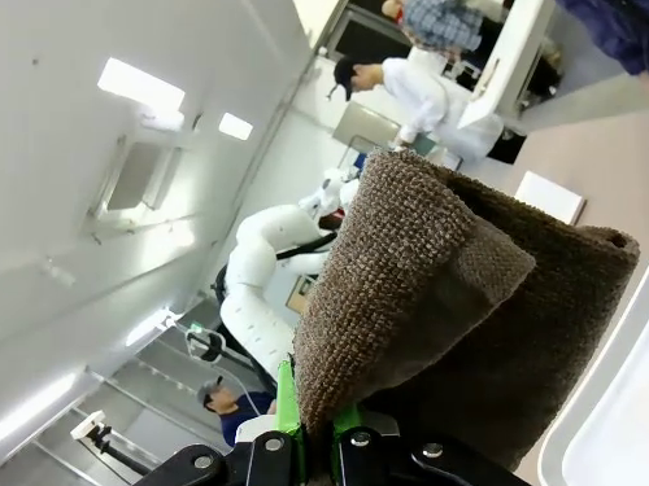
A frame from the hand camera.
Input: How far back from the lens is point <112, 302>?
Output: 358 centimeters from the camera.
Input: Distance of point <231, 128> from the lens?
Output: Point <231, 128> sits about 436 centimeters away.
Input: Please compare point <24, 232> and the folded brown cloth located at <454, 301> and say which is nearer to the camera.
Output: Pretty sure it's the folded brown cloth located at <454, 301>.
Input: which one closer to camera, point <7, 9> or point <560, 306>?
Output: Point <560, 306>, by the look of it.
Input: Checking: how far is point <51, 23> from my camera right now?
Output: Approximately 163 centimeters.
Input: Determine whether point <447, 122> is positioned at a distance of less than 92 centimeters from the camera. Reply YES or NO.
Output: NO
